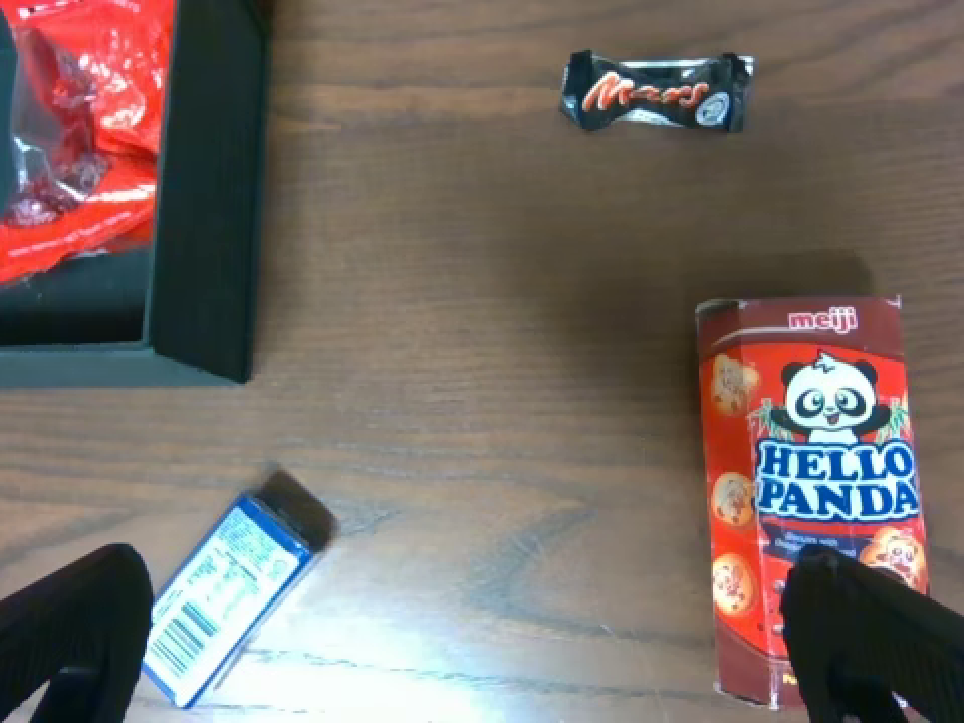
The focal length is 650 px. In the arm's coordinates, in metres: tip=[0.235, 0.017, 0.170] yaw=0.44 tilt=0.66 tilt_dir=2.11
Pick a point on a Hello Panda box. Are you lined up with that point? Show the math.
Hello Panda box: pixel (806, 420)
Spot straight below the gripper: (498, 539)
Error right in the image ~ 0.111 m
Error up in the image ~ 0.043 m
Image right, in the arm's axes = (cos(yaw), sin(yaw)) = (cos(0.44), sin(0.44)) = (0.905, 0.426)
Image up, in the arm's axes = (-sin(yaw), cos(yaw)) = (-0.426, 0.905)
Move = error right * image right + error up * image up = 0.111 * (0.905, 0.426) + 0.043 * (-0.426, 0.905) = (0.082, 0.086) m
Goal = tip + move = (0.235, 0.017) + (0.082, 0.086) = (0.317, 0.103) m
Distance to move = sqrt(0.082**2 + 0.086**2) = 0.119 m
Lined up (within 0.02 m)? 0.119 >= 0.02, so no
